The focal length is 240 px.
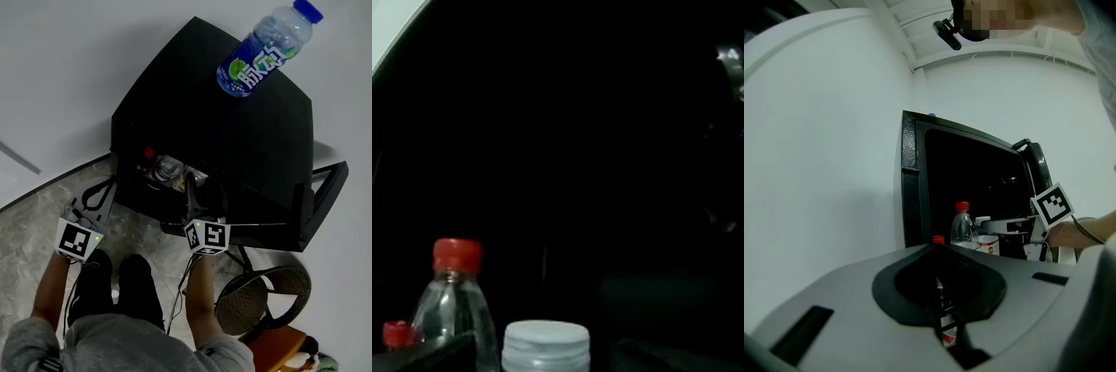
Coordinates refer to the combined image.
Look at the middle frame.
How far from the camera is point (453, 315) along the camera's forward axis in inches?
4.70

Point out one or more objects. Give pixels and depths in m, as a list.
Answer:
- red-capped bottle (450, 306): 0.122 m

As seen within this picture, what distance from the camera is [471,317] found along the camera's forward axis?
0.121 m

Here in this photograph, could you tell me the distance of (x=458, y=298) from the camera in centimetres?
12.5

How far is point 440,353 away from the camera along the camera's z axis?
0.194 ft

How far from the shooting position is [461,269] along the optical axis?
0.134m
